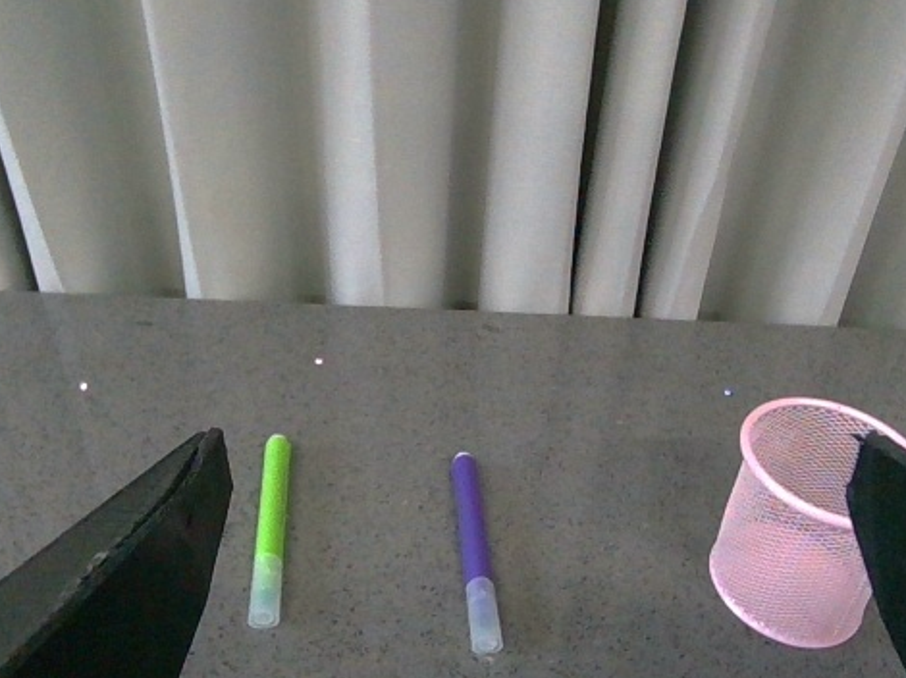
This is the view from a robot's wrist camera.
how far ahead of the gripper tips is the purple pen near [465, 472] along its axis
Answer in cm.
28.5 cm

